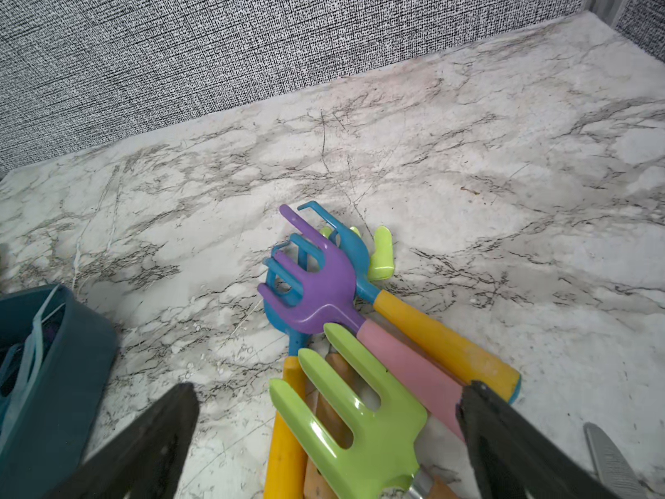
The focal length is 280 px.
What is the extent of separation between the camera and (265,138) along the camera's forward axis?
441mm

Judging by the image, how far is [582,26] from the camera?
0.39 m

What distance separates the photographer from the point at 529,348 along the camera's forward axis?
20.4cm

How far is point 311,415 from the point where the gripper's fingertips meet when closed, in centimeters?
10.6

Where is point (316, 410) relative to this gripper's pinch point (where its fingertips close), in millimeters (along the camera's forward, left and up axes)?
(105, 11, -59)

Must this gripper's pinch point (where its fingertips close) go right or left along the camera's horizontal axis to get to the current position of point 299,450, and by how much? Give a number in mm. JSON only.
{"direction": "left", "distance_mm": 22}

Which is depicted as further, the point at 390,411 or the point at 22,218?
the point at 22,218

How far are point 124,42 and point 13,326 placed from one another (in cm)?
42.2

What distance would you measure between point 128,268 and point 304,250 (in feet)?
0.84

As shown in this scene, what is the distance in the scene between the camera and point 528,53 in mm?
387

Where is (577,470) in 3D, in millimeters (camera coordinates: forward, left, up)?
(63, -53, -45)

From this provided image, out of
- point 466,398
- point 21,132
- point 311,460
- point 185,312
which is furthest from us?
point 21,132

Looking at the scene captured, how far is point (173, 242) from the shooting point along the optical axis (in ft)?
1.19

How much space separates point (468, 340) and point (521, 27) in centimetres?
49.5

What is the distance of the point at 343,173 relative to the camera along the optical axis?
34.9cm

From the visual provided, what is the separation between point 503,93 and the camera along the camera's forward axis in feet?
1.17

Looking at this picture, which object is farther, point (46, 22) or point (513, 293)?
point (46, 22)

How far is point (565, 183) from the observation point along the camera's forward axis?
266 mm

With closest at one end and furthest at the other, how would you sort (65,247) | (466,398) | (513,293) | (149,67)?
(466,398), (513,293), (65,247), (149,67)

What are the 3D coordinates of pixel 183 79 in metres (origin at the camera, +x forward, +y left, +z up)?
(0.484, 0.265, 0.282)

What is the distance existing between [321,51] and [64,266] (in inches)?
19.56

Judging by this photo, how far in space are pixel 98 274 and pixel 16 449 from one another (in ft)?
0.74

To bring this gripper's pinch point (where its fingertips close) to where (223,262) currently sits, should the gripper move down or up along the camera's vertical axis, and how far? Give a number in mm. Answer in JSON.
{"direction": "up", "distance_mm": 35}

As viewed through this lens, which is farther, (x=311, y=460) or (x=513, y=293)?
(x=513, y=293)

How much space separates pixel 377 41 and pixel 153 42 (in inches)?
14.46

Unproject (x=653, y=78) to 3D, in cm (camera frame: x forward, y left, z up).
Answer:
(30.9, -35.4, 17.6)

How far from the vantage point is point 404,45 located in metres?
0.45
